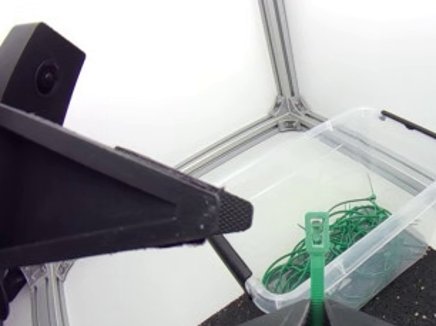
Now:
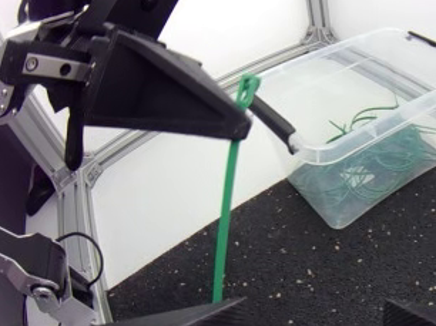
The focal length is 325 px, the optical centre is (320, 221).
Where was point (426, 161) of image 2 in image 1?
[408, 256]
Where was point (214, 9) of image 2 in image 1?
[174, 86]
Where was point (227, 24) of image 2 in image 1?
[189, 102]
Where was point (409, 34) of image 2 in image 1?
[383, 114]
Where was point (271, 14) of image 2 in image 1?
[236, 87]
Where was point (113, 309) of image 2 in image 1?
out of view
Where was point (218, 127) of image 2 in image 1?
moved
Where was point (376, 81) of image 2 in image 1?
[349, 169]
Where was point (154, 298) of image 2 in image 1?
out of view
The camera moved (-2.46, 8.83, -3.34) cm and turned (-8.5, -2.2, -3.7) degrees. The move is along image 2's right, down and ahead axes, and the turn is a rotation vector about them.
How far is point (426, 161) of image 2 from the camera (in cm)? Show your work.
Match in image 1: (408, 256)
Lens distortion: too large to triangulate
Depth by eye: about 46.6 cm
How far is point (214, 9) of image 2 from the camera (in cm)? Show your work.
Match in image 1: (174, 86)
Lens distortion: too large to triangulate
Depth by eye: about 58.5 cm
